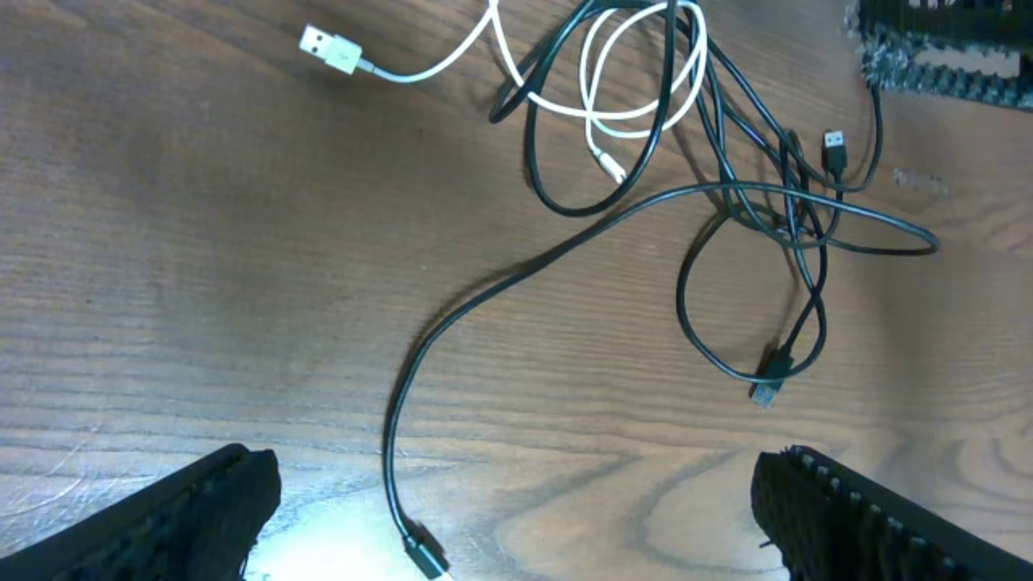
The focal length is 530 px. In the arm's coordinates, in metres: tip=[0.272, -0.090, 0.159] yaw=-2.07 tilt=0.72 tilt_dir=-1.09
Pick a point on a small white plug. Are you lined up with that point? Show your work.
Small white plug: at (325, 45)
Spot straight below the gripper: (358, 403)
Gap right in the image ≈ -0.026 m
Gap up in the image ≈ 0.168 m
Image right, in the arm's axes = (cos(yaw), sin(yaw)) = (cos(-2.07), sin(-2.07)) = (-0.479, -0.878)
Image up, in the arm's axes = (-sin(yaw), cos(yaw)) = (0.878, -0.479)
Move = gap right × image right + gap up × image up = -0.026 × (-0.479, -0.878) + 0.168 × (0.878, -0.479) = (0.160, -0.058) m
Target = tip + move = (0.272, -0.090) + (0.160, -0.058) = (0.432, -0.148) m
Length of the move = √(0.160² + (-0.058)²) = 0.170 m
Lined up (within 0.02 m)? 0.170 ≥ 0.02, so no
